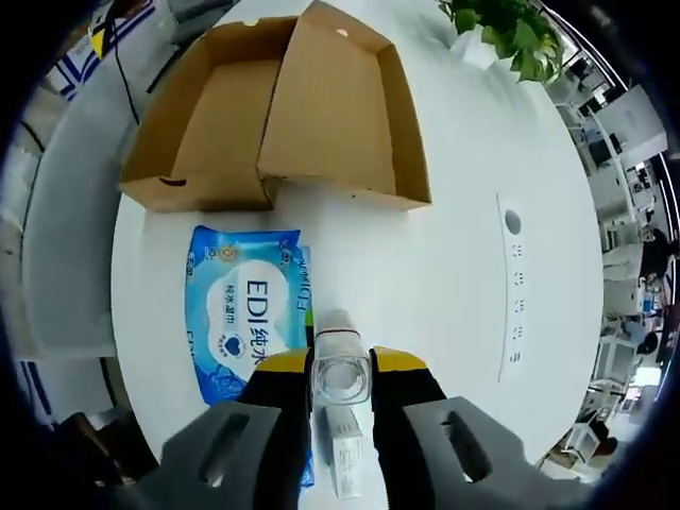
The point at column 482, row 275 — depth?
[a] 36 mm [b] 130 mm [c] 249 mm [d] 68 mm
c
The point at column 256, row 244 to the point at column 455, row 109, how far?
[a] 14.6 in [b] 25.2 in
a
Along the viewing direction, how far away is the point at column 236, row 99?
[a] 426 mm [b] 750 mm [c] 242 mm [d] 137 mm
c
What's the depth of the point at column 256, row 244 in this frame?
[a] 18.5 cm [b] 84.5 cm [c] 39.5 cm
a
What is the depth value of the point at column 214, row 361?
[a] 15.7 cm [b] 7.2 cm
a
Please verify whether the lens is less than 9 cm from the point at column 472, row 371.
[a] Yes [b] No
b
